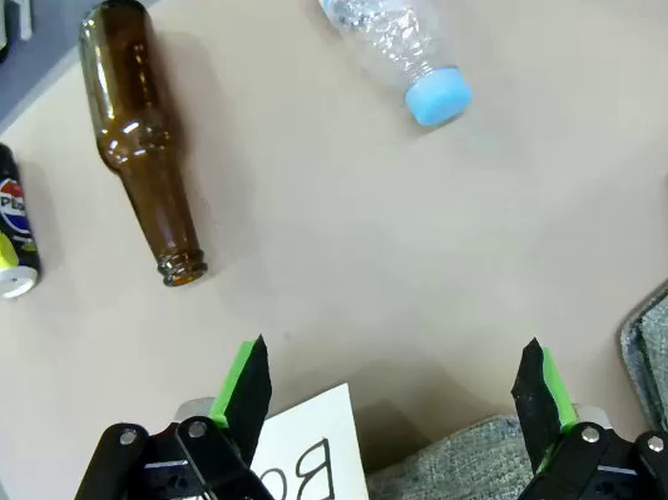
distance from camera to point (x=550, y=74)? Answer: The camera is 229 millimetres from point (x=550, y=74).
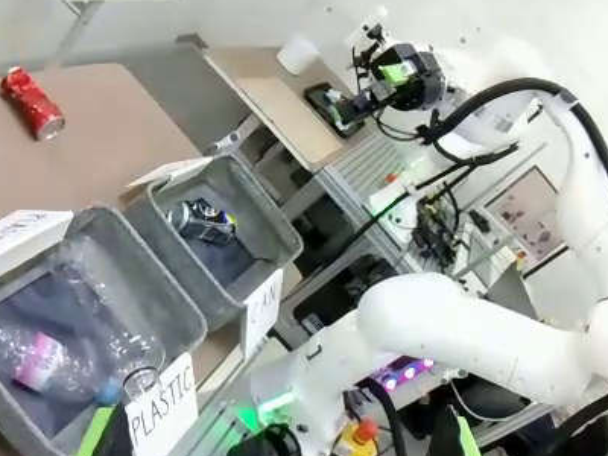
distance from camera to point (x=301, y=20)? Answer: The camera is 3412 millimetres from point (x=301, y=20).
